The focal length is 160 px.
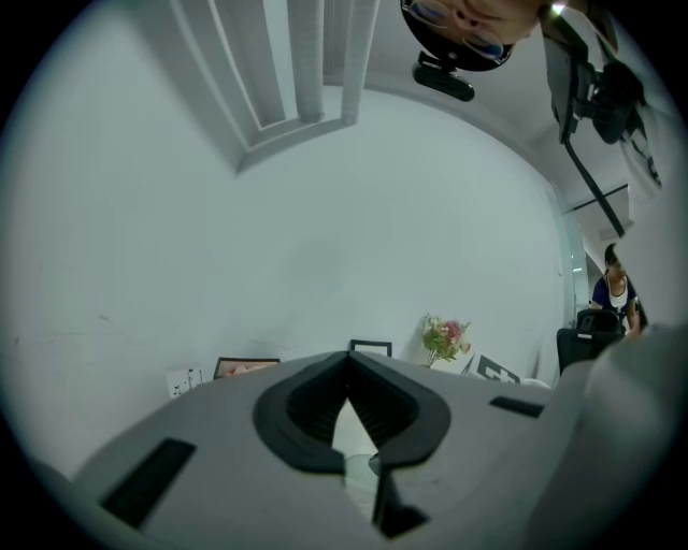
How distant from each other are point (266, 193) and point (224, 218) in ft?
0.702

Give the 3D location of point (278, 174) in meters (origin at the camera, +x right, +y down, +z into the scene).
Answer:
(-0.300, -0.445, 0.632)

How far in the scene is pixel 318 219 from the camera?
610 millimetres

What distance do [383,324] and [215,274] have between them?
2.253 ft

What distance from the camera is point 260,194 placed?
2.013 ft

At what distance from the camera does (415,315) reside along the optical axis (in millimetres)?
579

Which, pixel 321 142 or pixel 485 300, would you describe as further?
pixel 321 142

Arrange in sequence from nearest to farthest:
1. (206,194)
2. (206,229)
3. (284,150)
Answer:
(206,194), (206,229), (284,150)

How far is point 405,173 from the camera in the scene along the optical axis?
0.666m

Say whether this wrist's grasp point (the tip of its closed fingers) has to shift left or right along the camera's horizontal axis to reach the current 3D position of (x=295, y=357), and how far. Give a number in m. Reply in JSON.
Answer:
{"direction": "left", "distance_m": 0.190}

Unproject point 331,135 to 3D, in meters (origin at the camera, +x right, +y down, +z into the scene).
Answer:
(-0.072, -0.703, 0.680)

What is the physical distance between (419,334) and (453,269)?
309 mm

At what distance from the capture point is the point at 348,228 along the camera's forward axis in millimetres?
612

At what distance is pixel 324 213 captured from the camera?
61.5 cm

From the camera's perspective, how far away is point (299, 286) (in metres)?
0.570

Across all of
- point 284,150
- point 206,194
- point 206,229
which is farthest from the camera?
point 284,150

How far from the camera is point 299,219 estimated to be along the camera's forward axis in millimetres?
606

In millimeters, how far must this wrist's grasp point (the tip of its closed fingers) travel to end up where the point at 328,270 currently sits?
485

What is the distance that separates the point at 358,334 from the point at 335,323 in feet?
0.295

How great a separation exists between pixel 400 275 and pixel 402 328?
19.9cm

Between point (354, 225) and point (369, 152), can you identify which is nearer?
point (354, 225)

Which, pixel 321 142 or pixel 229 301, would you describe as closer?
pixel 229 301

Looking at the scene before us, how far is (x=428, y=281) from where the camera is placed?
0.600 metres

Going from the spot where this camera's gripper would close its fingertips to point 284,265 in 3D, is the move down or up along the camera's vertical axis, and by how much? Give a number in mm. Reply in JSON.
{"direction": "up", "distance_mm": 81}

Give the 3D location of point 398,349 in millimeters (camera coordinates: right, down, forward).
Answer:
(196, 286, 558)

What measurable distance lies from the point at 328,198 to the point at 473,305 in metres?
0.775

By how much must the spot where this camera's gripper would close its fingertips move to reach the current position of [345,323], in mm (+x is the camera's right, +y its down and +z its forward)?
(-9, 127, 451)
